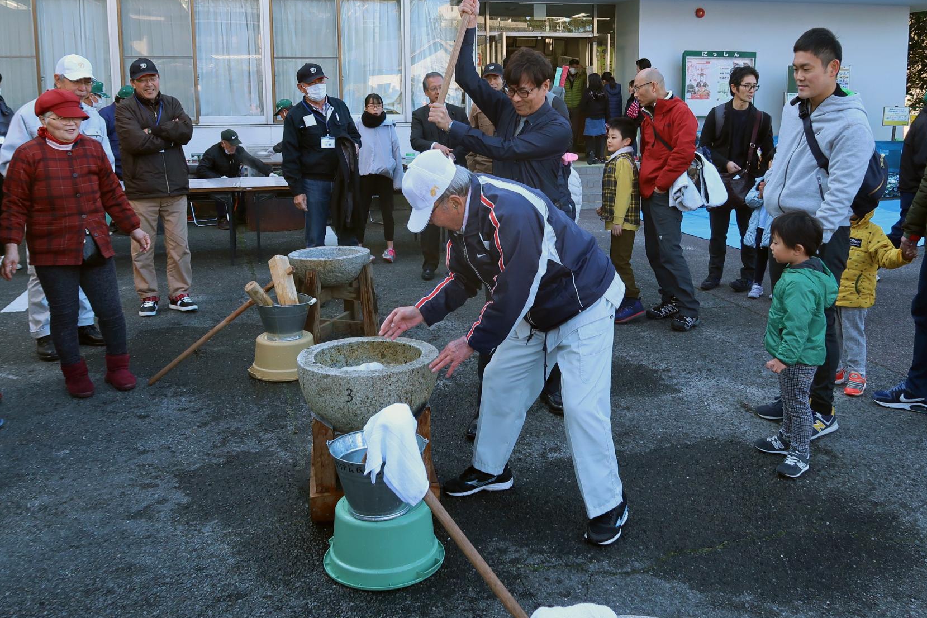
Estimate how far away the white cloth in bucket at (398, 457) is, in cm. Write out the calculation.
Edge pixels: (393, 403), (413, 505)
True span ≈ 32.2 cm
Apparent span = √((413 - 393)² + (505 - 403)²) = 104 px
Focal length ≈ 770 px
Depth = focal length × true span / apparent span = 770 × 32.2 / 104 = 238.4 cm
